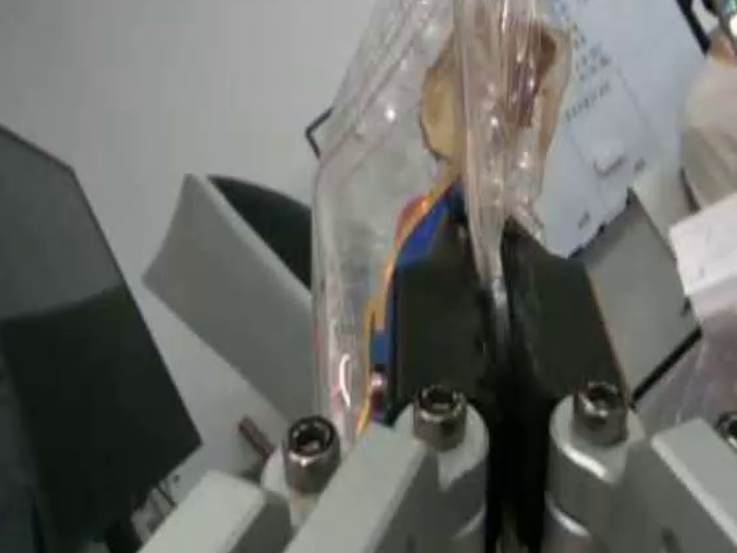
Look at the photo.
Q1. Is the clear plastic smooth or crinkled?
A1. The clear plastic is crinkled.

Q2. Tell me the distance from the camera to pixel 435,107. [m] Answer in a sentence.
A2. From the viewpoint of this photo, pixel 435,107 is 0.14 m away.

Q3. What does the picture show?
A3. A blurry, tilted view past grey gripper parts with metal bolts shows clear plastic wrapping with something brownish and blue inside, with a dark screen-like panel and a grey curved object nearby.

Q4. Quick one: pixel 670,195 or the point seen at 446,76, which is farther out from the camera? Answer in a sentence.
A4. Of the point seen at 446,76 and pixel 670,195, the more distant from the viewpoint is pixel 670,195.

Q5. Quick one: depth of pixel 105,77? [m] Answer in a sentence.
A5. The range from the camera to pixel 105,77 is 2.99 m.

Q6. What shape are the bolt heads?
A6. The bolt heads are round, with a recessed socket in the top.

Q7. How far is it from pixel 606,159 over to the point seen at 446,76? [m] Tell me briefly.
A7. Straight-line distance, pixel 606,159 to the point seen at 446,76: 3.27 m.

